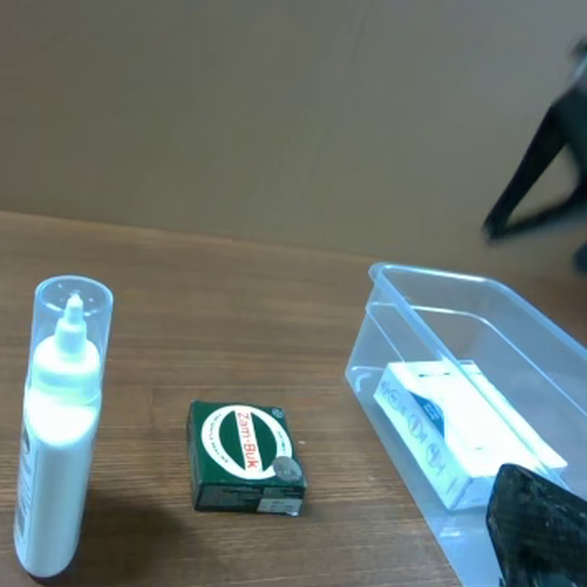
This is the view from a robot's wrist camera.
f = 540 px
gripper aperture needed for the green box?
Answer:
6.3 cm
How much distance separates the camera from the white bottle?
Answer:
20.3 cm
